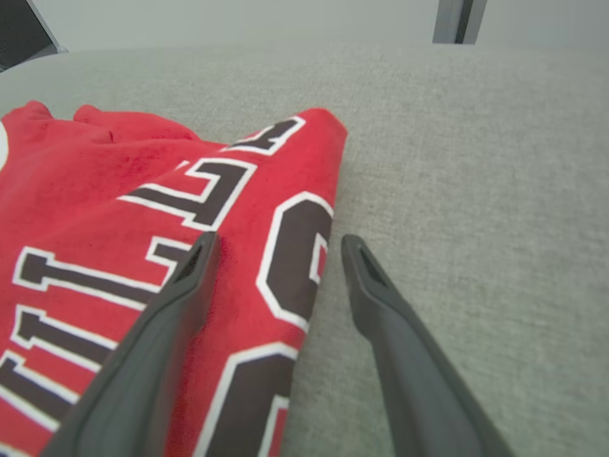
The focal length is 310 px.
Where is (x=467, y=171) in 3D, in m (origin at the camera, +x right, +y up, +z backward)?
(0.074, 0.026, -0.146)

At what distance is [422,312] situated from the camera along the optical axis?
106 mm

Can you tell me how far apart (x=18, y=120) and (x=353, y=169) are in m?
0.192

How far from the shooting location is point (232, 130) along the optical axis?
0.189 meters

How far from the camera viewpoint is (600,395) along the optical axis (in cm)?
8.7

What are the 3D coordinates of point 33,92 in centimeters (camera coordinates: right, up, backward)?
(-27.3, 13.7, -28.7)

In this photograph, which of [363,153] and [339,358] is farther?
[363,153]

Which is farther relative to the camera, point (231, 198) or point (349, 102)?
point (349, 102)

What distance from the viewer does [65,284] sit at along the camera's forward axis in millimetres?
92

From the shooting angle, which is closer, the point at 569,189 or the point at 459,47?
the point at 569,189

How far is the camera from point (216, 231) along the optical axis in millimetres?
97

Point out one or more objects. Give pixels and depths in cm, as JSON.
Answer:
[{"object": "garment", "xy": [69, 240], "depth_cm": 9.6}, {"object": "lettering", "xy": [235, 190], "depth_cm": 10.3}]

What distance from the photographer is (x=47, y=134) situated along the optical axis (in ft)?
0.508

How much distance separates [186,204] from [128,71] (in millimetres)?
278

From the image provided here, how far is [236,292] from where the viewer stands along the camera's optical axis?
0.292 ft

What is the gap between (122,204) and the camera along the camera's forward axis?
3.95 inches

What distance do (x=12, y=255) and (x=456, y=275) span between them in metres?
0.153

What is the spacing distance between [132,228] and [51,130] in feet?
0.370
